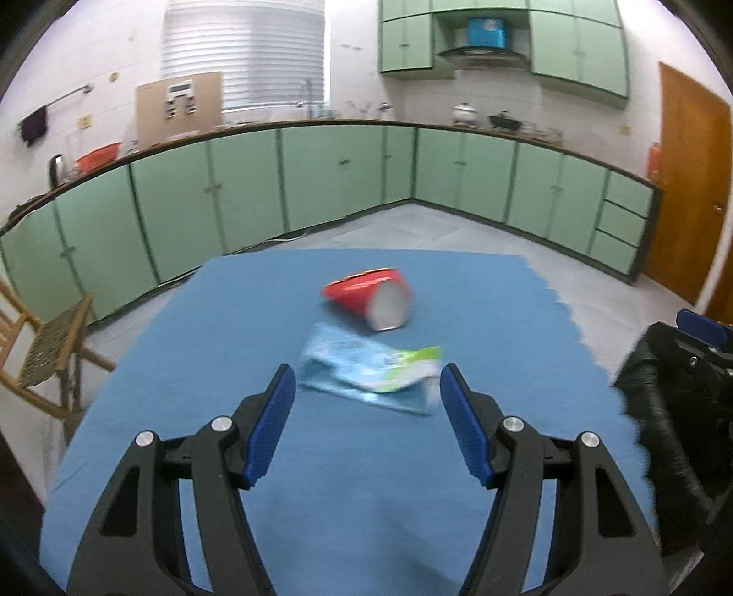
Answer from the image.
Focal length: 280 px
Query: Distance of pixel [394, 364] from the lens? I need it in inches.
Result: 9.4 inches from the camera.
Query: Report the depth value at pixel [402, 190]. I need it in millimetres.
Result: 2406 millimetres, roughly.
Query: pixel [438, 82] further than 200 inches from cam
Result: No
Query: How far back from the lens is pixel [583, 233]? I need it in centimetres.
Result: About 157.8 centimetres from the camera.
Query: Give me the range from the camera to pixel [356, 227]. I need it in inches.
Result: Depth: 78.8 inches.
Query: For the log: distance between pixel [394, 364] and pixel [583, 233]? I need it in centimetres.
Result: 211.2 centimetres
